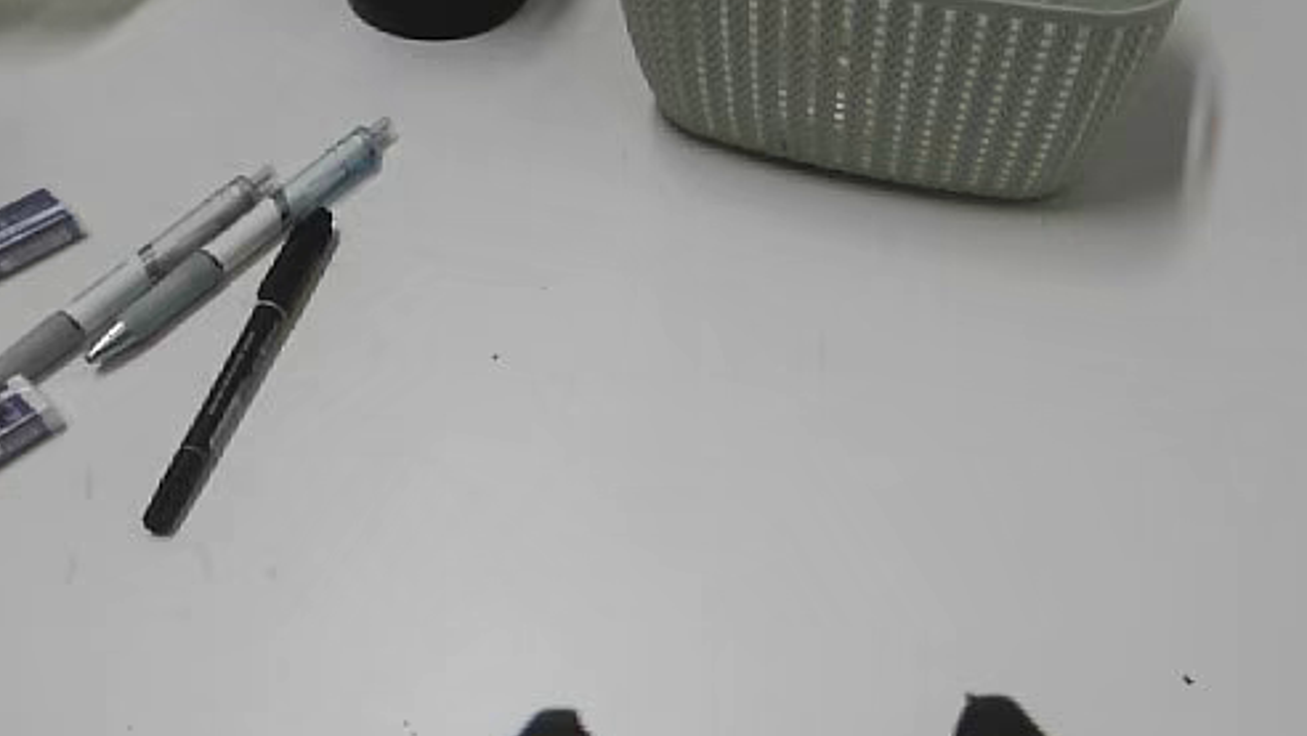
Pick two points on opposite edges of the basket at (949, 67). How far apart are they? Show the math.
Physical size ≈ 17.7 cm
Opposite edges: (644, 73), (1135, 73)
Size in the image = 1135 - 644 = 491 px
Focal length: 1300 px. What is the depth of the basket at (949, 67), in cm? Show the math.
Depth = focal length * physical size / size in the image = 1300 * 17.7 / 491 = 46.9 cm
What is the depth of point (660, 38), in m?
0.468
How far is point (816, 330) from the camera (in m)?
0.450
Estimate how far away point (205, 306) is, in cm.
44.4
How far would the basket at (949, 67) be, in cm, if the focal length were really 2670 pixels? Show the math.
Depth = focal length * physical size / size in the image = 2670 * 17.7 / 491 = 96.3 cm
